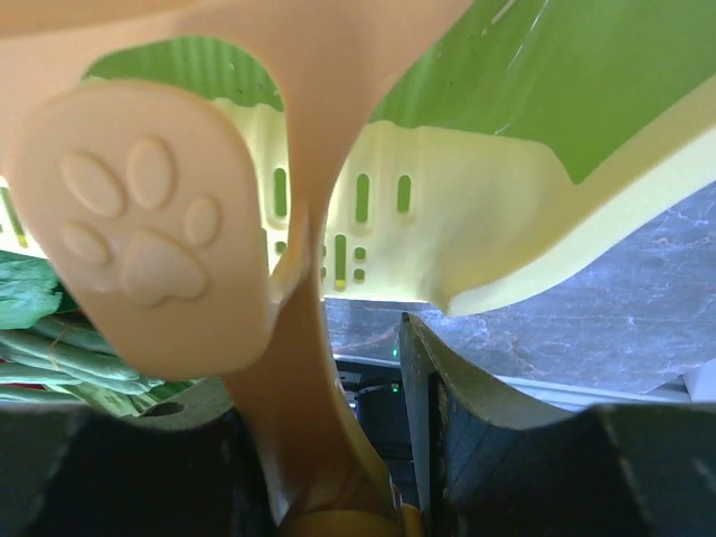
[INFO] physical length of the paw-print handle at (132, 178): 4.0 centimeters
[INFO] camera-to-paw-print handle at (132, 178) distance: 5.1 centimeters
[INFO] the paw-print handle at (132, 178) grip opening: 2.8 centimeters
